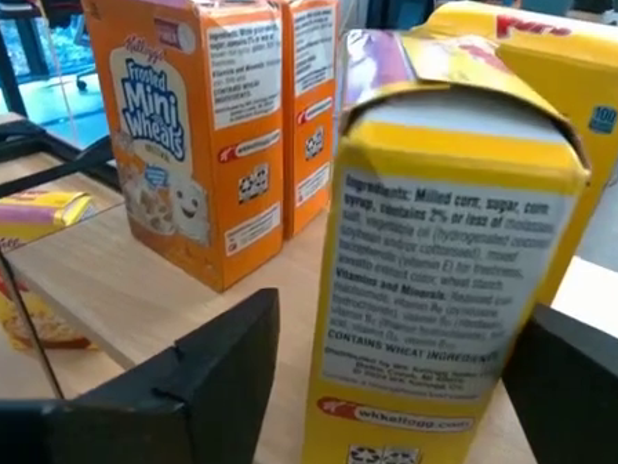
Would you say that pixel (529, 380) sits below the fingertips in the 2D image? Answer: yes
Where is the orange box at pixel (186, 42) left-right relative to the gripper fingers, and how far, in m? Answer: 0.07 left
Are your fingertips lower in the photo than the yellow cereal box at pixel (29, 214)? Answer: yes
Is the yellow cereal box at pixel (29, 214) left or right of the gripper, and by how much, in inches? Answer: 9 left
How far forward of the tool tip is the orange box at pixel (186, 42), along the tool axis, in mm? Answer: 69
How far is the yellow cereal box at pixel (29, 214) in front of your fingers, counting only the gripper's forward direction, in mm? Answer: 178
